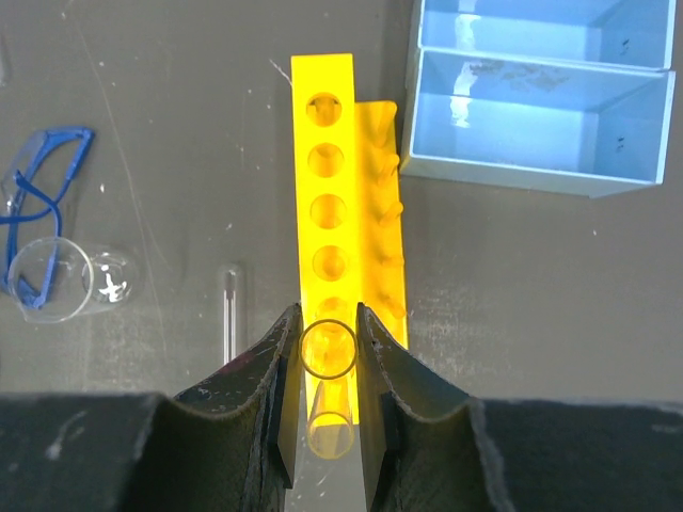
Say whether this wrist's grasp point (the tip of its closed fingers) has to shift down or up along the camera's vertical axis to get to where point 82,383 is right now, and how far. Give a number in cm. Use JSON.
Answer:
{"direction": "down", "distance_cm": 8.3}

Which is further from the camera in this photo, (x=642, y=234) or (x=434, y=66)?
(x=642, y=234)

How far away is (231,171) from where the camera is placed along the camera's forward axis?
35.0cm

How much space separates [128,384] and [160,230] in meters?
0.13

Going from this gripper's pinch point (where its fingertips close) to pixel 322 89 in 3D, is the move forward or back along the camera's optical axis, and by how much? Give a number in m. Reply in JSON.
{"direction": "forward", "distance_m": 0.108}

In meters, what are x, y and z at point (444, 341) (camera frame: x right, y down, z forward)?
(0.085, 0.068, 0.344)

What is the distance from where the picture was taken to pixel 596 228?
0.35m

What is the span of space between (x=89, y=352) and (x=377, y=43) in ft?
1.17

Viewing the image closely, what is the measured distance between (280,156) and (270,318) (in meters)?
0.14

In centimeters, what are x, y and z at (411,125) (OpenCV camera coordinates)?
(4.8, -9.2, 28.7)

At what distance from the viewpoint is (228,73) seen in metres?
0.35

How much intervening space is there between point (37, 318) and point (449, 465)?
1.347 ft

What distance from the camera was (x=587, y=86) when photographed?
301 millimetres

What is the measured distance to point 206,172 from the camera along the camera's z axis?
35.0 centimetres

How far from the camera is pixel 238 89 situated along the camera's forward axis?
35.2 cm

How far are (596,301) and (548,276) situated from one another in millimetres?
45

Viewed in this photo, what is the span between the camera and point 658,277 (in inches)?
13.57

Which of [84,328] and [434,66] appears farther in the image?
[84,328]

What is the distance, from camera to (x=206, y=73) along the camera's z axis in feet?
1.16

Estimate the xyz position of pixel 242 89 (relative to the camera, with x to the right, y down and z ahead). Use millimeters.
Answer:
(-84, -144, 352)

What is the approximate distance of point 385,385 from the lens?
8.1 cm

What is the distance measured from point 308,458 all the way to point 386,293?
15.0 cm

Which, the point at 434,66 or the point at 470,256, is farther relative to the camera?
the point at 470,256

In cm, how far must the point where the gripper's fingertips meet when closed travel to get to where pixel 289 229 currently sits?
20.8

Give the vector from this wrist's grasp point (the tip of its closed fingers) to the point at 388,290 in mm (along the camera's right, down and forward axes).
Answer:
(41, 4, 180)
